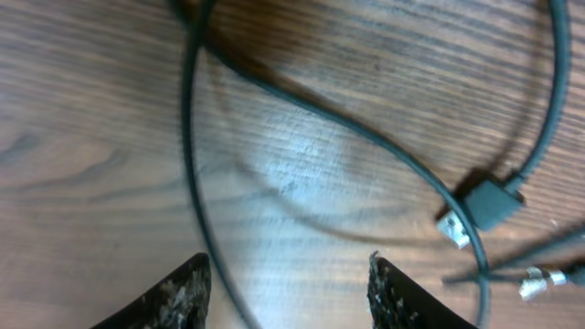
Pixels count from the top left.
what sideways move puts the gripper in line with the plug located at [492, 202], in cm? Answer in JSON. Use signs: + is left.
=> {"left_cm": -7.5}
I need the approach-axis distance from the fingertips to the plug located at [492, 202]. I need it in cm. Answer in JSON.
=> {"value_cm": 2.2}
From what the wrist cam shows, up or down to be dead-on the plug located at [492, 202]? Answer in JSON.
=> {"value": "up"}
